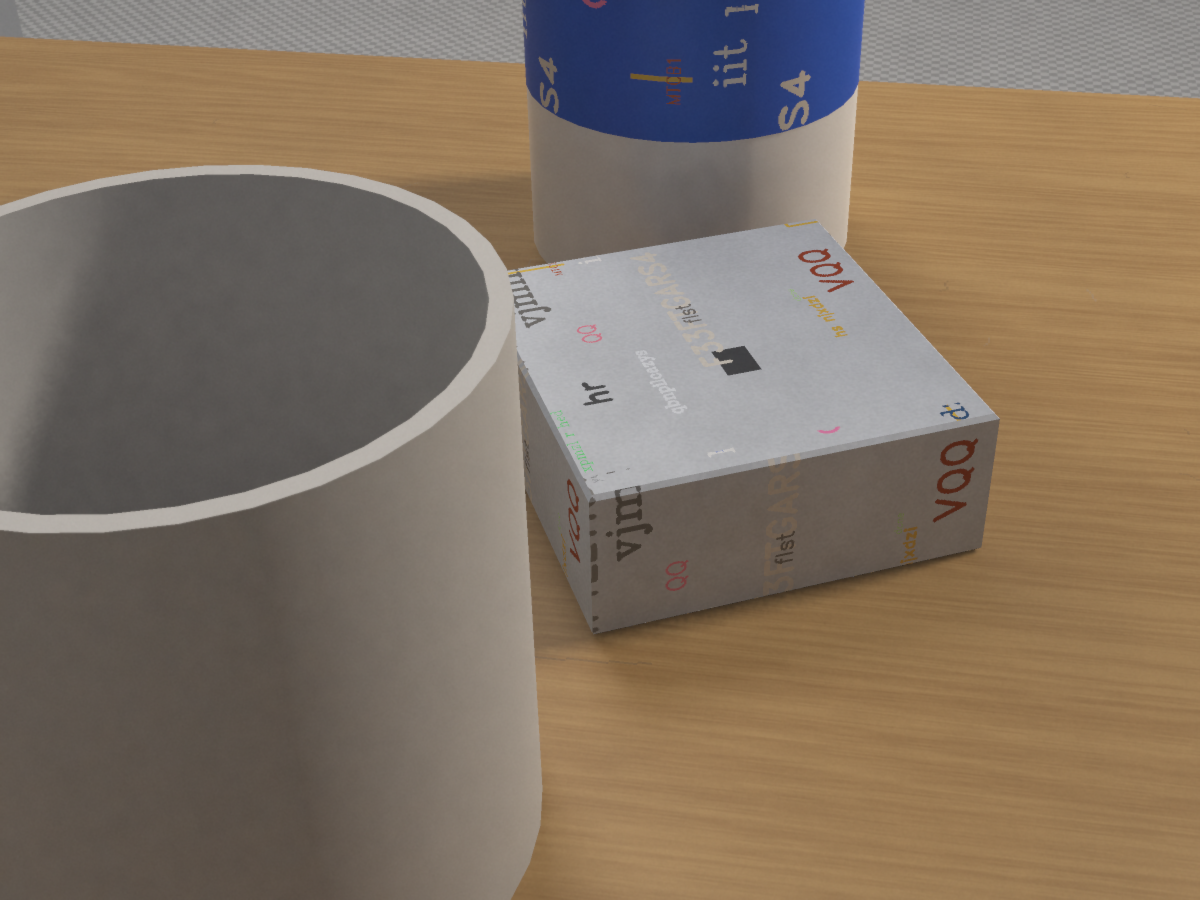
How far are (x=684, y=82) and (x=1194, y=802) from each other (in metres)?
0.173

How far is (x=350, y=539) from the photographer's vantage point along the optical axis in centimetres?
17.7

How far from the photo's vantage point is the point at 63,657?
175 millimetres

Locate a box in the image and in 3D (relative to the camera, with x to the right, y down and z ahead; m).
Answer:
(737, 424), at (0.023, -0.004, 0.278)

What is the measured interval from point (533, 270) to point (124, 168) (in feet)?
0.534

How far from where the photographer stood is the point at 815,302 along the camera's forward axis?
311 millimetres

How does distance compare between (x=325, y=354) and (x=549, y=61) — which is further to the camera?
(x=549, y=61)

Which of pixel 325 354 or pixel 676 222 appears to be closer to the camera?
pixel 325 354

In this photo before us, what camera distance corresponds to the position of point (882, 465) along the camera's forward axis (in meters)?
0.277

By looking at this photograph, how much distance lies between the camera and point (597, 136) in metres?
0.352

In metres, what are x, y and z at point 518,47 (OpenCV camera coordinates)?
(-0.115, -0.568, 2.319)

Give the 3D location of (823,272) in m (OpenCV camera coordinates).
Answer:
(0.044, -0.035, 0.321)

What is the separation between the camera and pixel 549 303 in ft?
1.027

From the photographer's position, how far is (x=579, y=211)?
1.203ft

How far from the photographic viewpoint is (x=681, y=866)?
238 millimetres

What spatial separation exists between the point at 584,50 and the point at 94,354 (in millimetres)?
142

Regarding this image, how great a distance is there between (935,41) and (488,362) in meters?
2.242

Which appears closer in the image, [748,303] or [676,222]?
[748,303]
